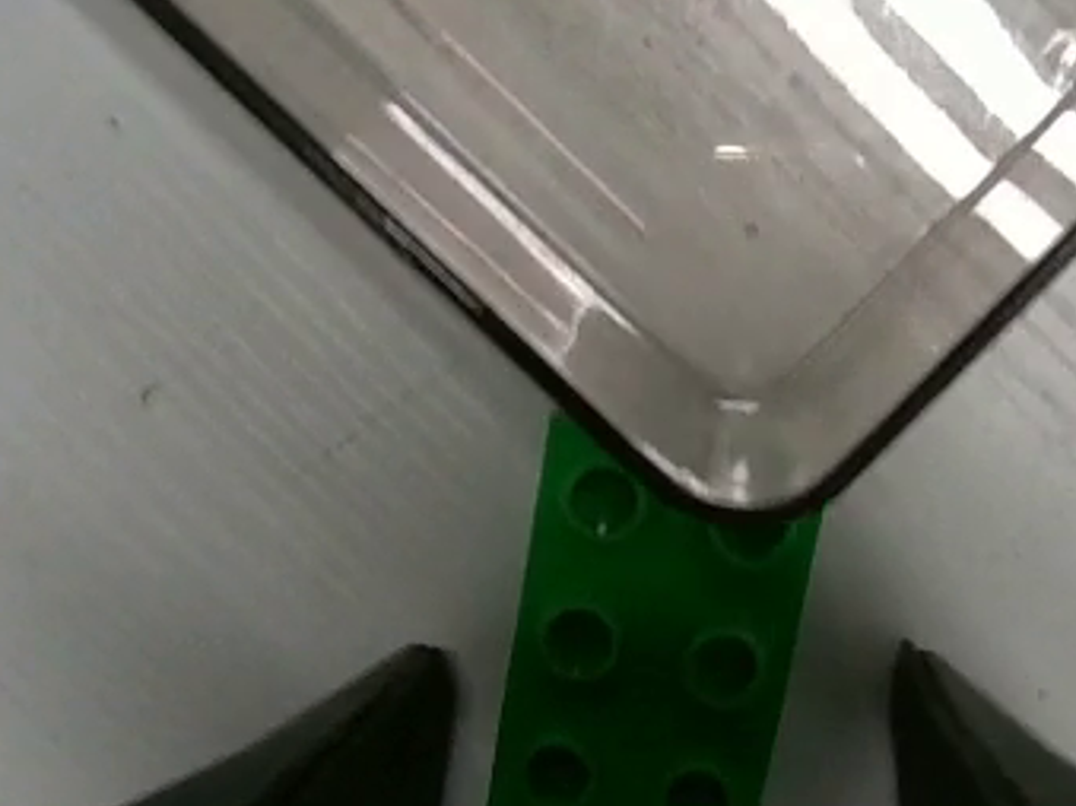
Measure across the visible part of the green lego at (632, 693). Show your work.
Real size ≈ 3.1 cm
Endpoints: (509, 671), (777, 719)
Apparent size = √((777 - 509)² + (719 - 671)²) = 272 px
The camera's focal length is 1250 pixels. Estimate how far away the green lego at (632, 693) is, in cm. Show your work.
Depth = focal length · real size / apparent size = 1250 · 3.1 / 272 = 14.2 cm
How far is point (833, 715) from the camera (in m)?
0.151
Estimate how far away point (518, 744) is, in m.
0.141
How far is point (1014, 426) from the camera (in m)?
0.143
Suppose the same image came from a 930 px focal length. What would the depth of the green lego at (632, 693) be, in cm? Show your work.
Depth = focal length · real size / apparent size = 930 · 3.1 / 272 = 10.6 cm
